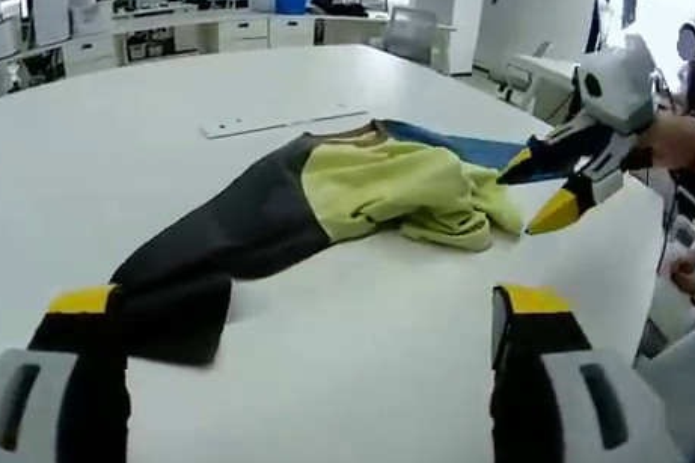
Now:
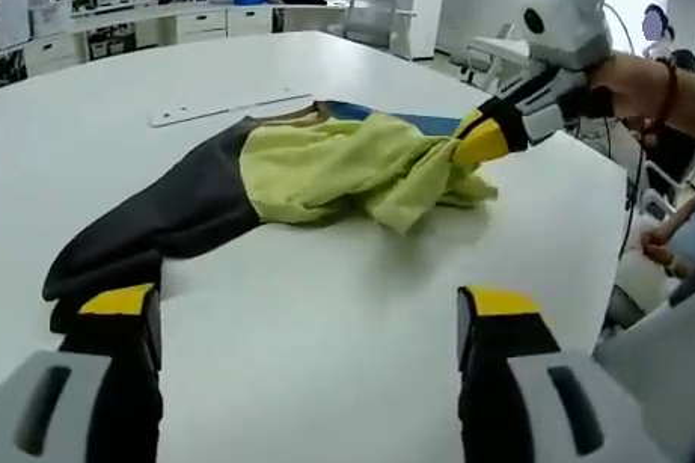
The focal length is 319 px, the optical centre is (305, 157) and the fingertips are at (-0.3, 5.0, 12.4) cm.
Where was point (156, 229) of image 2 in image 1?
[221, 249]
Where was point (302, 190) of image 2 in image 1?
[365, 210]
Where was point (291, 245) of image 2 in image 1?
[354, 263]
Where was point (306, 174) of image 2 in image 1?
[369, 194]
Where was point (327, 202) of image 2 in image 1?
[389, 221]
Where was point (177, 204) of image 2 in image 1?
[241, 221]
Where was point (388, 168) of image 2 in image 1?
[448, 191]
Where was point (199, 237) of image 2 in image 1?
[270, 258]
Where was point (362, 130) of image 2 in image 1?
[422, 152]
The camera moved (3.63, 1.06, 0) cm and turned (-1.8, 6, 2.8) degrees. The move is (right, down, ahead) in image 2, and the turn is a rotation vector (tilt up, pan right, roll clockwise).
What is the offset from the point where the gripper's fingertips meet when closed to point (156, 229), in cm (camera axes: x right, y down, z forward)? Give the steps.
Same point in image 1: (221, 249)
Lens distortion: too large to triangulate
Depth by eye ≈ 24.9 cm
Right of the camera ≈ -12.9 cm
Down from the camera ≈ 6.2 cm
From the fingertips = (right, down, depth) − fingertips = (-12.9, 6.2, 24.9) − (-0.3, 5.0, 12.4) = (-12.6, 1.2, 12.5) cm
If I closed now, would that point be between the fingertips? no
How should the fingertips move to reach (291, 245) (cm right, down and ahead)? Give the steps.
Same point in image 1: (354, 263)
Lens distortion: too large to triangulate
Depth by eye ≈ 27.3 cm
Right of the camera ≈ -1.2 cm
Down from the camera ≈ 7.7 cm
From the fingertips = (right, down, depth) − fingertips = (-1.2, 7.7, 27.3) − (-0.3, 5.0, 12.4) = (-0.9, 2.7, 14.9) cm
If I closed now, would that point be between the fingertips? no
